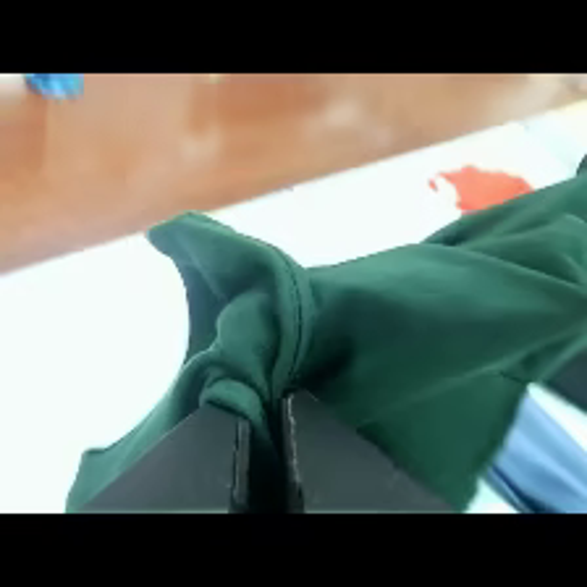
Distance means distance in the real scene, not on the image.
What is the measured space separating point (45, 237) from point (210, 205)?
0.29 meters

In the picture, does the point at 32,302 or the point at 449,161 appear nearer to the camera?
the point at 32,302

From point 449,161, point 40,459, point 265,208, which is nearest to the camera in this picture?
point 40,459

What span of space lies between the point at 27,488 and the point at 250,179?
67.9cm

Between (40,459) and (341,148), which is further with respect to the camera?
(341,148)

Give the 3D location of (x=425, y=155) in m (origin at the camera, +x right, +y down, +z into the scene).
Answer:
(0.343, -0.334, 1.421)

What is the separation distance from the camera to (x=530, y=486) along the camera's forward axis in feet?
2.79

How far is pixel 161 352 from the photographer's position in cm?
82.5

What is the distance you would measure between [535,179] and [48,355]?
121.4cm

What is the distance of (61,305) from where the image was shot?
2.700ft

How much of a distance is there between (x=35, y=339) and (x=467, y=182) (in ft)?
3.29

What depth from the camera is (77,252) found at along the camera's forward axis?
0.89 meters

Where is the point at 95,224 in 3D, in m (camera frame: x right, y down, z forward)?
(-0.265, -0.119, 0.938)

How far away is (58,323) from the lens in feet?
2.64

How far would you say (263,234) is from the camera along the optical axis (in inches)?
41.76

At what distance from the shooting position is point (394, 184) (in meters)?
1.30

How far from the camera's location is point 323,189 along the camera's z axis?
120.7cm

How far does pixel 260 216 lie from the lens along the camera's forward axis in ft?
3.58

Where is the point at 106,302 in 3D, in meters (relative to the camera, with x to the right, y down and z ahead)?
(-0.226, -0.002, 0.851)

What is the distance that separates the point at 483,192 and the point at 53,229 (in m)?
0.92

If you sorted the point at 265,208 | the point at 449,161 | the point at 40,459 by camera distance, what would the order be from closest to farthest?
the point at 40,459
the point at 265,208
the point at 449,161

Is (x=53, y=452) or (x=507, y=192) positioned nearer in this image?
(x=53, y=452)

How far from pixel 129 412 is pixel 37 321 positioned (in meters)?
0.17
